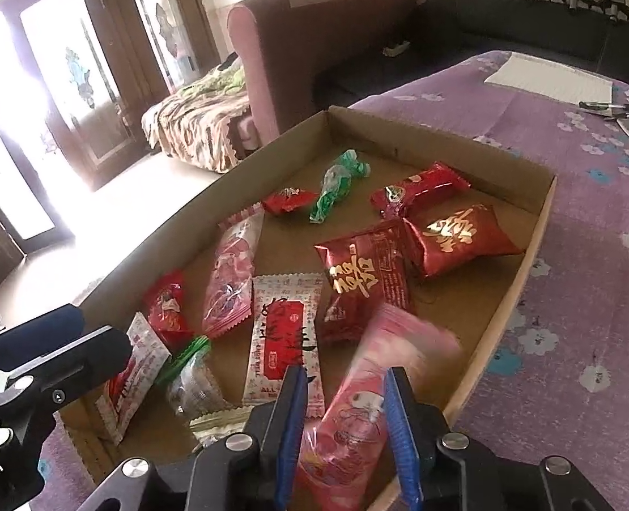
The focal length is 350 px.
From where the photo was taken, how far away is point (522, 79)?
1.315 ft

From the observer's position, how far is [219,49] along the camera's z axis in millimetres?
2796

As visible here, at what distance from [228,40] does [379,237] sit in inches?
127.42

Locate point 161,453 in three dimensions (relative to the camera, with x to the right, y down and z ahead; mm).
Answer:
(-82, 100, 147)

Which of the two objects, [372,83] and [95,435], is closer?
[95,435]

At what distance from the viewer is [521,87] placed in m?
0.380

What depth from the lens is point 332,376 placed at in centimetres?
16.0

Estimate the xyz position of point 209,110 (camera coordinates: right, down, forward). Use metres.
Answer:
(-0.573, -0.790, 1.725)

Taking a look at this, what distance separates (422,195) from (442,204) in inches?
0.71

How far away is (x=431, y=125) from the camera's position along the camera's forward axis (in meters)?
0.319

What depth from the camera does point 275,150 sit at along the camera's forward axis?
274 millimetres

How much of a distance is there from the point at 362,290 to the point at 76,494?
20.5cm

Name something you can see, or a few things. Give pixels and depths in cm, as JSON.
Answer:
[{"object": "pink cartoon packet", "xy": [366, 406], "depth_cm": 13.0}]

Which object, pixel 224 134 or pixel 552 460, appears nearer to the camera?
pixel 552 460

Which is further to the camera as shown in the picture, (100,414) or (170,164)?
(170,164)

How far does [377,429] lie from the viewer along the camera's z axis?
12.4 cm

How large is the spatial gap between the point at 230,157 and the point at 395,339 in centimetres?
165.5

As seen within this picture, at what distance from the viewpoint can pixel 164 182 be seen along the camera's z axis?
213.1 centimetres
